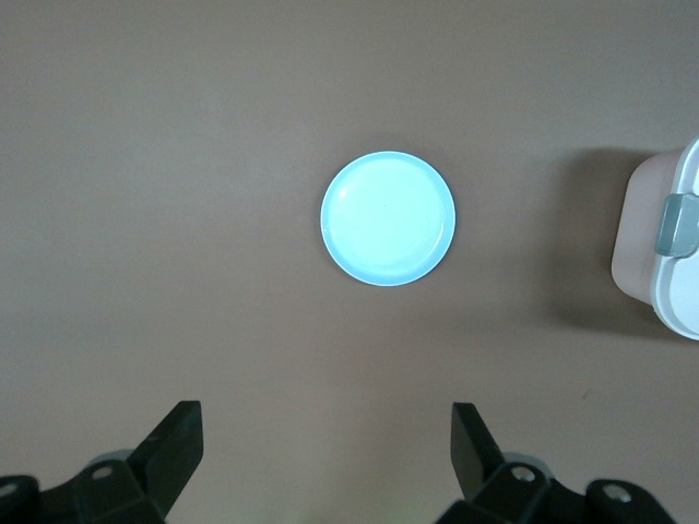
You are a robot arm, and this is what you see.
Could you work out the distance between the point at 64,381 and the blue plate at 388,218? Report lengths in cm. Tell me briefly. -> The estimated distance from the blue plate at 388,218 to the point at 64,381 is 56.8 cm.
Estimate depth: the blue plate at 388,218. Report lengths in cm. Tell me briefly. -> The blue plate at 388,218 appears at a camera distance of 59.9 cm.
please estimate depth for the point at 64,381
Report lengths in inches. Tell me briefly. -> The point at 64,381 appears at a camera distance of 26.1 in.
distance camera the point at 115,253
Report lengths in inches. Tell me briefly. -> The point at 115,253 is at a depth of 24.8 in.
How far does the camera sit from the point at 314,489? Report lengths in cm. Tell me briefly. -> Along the camera's viewing axis, the point at 314,489 is 67.0 cm out.
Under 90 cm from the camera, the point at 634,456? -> Yep.
